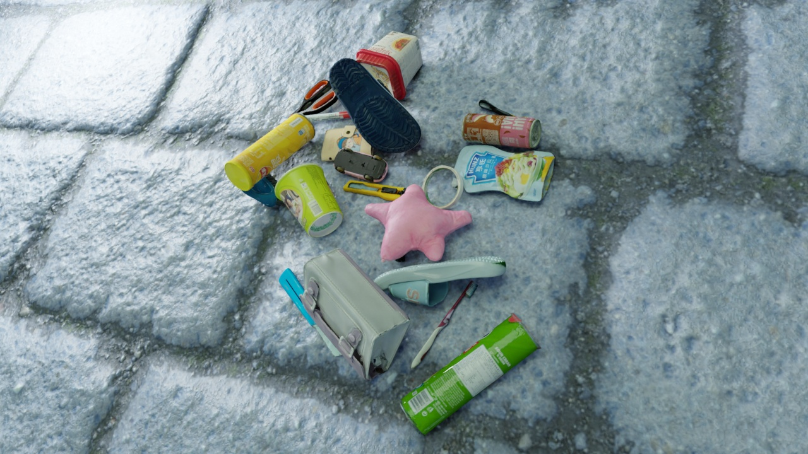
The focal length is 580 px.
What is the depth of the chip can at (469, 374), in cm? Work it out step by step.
Opposite edges: (410, 419), (526, 330)
True size across the view ≈ 23.5 cm
Size in pixels = √((526 - 410)² + (419 - 330)²) = 146 px
Depth = focal length × true size / size in pixels = 580 × 23.5 / 146 = 93.4 cm
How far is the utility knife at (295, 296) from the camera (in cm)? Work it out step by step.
Opposite edges: (282, 272), (338, 356)
True size across the view ≈ 19.3 cm
Size in pixels = √((338 - 282)² + (356 - 272)²) = 101 px
Depth = focal length × true size / size in pixels = 580 × 19.3 / 101 = 110.8 cm
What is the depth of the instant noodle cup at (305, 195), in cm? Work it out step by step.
Opposite edges: (293, 167), (324, 236)
True size across the view ≈ 15.2 cm
Size in pixels = √((324 - 293)² + (236 - 167)²) = 76 px
Depth = focal length × true size / size in pixels = 580 × 15.2 / 76 = 116.0 cm
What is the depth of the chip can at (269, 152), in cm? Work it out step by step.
Opposite edges: (230, 181), (311, 123)
True size across the view ≈ 21.4 cm
Size in pixels = √((311 - 230)² + (181 - 123)²) = 100 px
Depth = focal length × true size / size in pixels = 580 × 21.4 / 100 = 124.1 cm
